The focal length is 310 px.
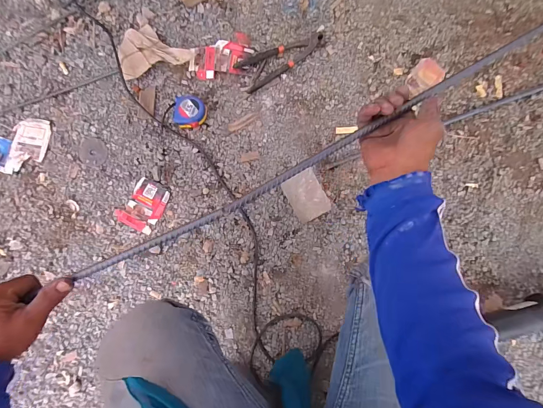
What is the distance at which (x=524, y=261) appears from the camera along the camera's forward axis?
69.3 centimetres

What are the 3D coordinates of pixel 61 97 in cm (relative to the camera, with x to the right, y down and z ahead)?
(-50.2, -25.4, 75.0)

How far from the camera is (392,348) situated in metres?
0.31

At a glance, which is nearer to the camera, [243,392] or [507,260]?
[243,392]

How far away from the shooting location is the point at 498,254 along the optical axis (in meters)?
0.69

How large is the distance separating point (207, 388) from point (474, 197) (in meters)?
0.66

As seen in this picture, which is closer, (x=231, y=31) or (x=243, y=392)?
(x=243, y=392)

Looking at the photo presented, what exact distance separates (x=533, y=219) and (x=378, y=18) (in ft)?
1.90

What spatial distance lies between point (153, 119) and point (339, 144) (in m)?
0.52

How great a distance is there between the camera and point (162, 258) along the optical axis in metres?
0.70

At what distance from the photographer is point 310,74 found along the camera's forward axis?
29.06 inches

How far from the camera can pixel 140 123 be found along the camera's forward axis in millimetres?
733

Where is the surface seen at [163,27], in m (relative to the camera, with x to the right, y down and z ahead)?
(-0.261, -0.423, 0.754)

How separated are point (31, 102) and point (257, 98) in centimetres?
53.9

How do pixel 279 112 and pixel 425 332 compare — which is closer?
pixel 425 332

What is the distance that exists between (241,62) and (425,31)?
44.0 cm

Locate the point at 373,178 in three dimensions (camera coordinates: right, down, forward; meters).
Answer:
(0.120, -0.030, 0.369)

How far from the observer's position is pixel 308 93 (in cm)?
73.8

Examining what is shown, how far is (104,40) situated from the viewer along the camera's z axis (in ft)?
2.48

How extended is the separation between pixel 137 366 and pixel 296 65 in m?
0.67

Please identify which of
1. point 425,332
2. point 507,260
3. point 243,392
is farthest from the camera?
point 507,260

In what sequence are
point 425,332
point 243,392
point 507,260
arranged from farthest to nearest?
point 507,260 → point 243,392 → point 425,332

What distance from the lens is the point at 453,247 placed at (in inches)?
27.51
